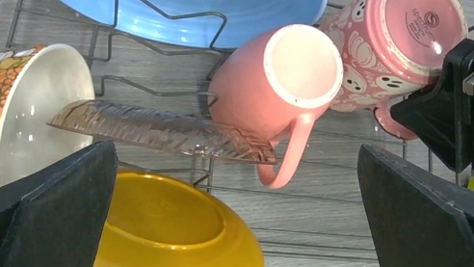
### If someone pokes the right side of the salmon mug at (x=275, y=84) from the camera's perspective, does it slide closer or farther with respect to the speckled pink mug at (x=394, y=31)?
Farther

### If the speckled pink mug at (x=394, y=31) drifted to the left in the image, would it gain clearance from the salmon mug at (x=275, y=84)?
No

